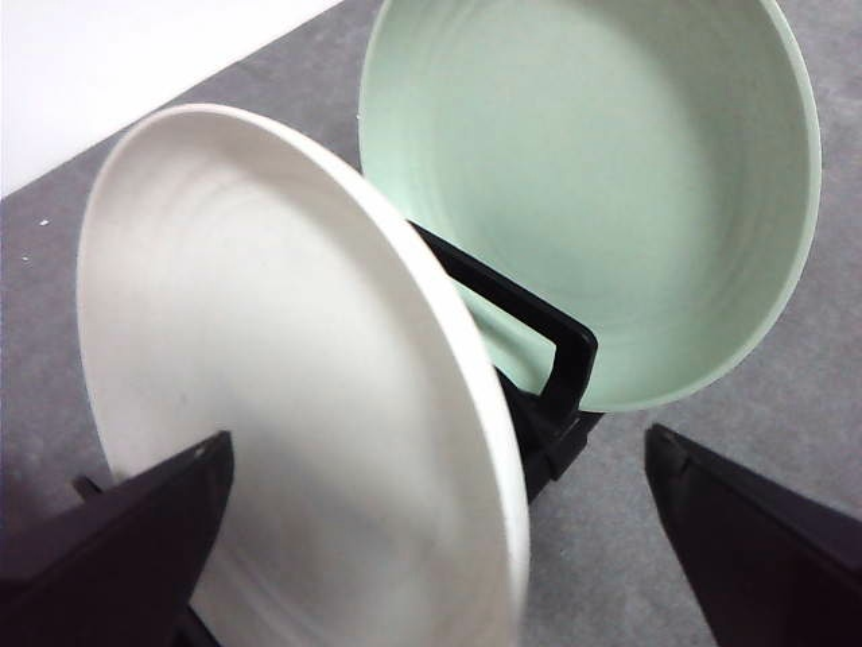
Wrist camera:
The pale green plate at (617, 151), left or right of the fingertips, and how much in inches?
The lateral shift required before the jaws line up with the pale green plate is 2.7 in right.
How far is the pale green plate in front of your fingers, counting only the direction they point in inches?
Measured along the approach axis, the fingertips are short of the pale green plate by 5.0 in.
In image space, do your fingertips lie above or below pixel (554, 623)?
The fingertips appear above pixel (554, 623) in the camera image.
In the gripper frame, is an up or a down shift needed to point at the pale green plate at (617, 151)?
For pointing at the pale green plate at (617, 151), the required vertical shift in gripper coordinates is up.
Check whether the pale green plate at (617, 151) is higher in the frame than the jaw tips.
Yes.
